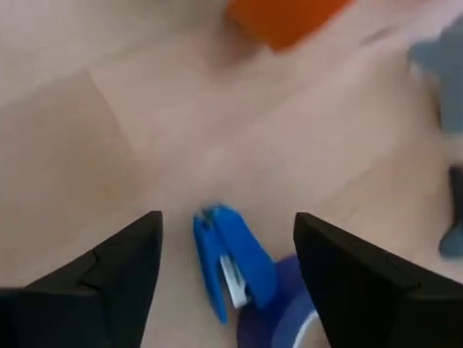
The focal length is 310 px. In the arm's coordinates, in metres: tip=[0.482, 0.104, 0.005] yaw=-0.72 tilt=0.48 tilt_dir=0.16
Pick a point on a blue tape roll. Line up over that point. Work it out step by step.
Blue tape roll: at (289, 306)
Spot straight below the gripper: (234, 227)
Offset right in the picture ≈ 0.017 m
Offset up in the picture ≈ -0.027 m
Picture right, in the arm's axes = (cos(yaw), sin(yaw)) = (cos(-0.72), sin(-0.72)) = (0.752, -0.659)
Picture up, in the arm's axes = (-sin(yaw), cos(yaw)) = (0.659, 0.752)
Move = offset right × picture right + offset up × picture up = 0.017 × (0.752, -0.659) + (-0.027) × (0.659, 0.752) = (-0.005, -0.032) m
Goal = tip + move = (0.482, 0.104) + (-0.005, -0.032) = (0.477, 0.072) m
Length of the move = √((-0.005)² + (-0.032)²) = 0.032 m
Lined up to begin with (within 0.02 m)? 0.032 ≥ 0.02, so no
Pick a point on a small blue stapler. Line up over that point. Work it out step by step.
Small blue stapler: at (229, 262)
Spot straight below the gripper: (234, 227)
Offset right in the picture ≈ -0.001 m
Offset up in the picture ≈ -0.012 m
Picture right, in the arm's axes = (cos(yaw), sin(yaw)) = (cos(-0.72), sin(-0.72)) = (0.752, -0.659)
Picture up, in the arm's axes = (-sin(yaw), cos(yaw)) = (0.659, 0.752)
Move = offset right × picture right + offset up × picture up = -0.001 × (0.752, -0.659) + (-0.012) × (0.659, 0.752) = (-0.009, -0.008) m
Goal = tip + move = (0.482, 0.104) + (-0.009, -0.008) = (0.473, 0.096) m
Length of the move = √((-0.009)² + (-0.008)²) = 0.012 m
Lined up to begin with (within 0.02 m)? 0.012 < 0.02, so yes
